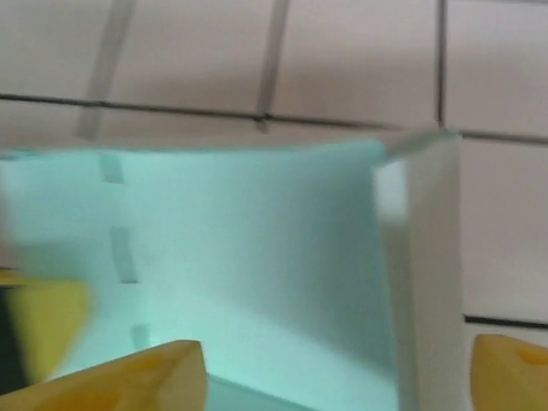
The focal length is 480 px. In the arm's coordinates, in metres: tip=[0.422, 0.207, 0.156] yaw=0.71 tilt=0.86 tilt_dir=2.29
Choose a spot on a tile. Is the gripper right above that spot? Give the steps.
Tile: at (526, 64)
Going straight down, the gripper lands at: (339, 378)
Offset right in the image ≈ 0.115 m
Offset up in the image ≈ 0.171 m
Image right, in the arm's axes = (cos(yaw), sin(yaw)) = (cos(0.71), sin(0.71)) = (0.758, 0.652)
Image up, in the arm's axes = (-sin(yaw), cos(yaw)) = (-0.652, 0.758)
Move = offset right × image right + offset up × image up = 0.115 × (0.758, 0.652) + 0.171 × (-0.652, 0.758) = (-0.024, 0.205) m
Goal = tip + move = (0.422, 0.207) + (-0.024, 0.205) = (0.398, 0.412) m
Length of the move = √((-0.024)² + 0.205²) = 0.206 m
Lined up (within 0.02 m)? 0.206 ≥ 0.02, so no
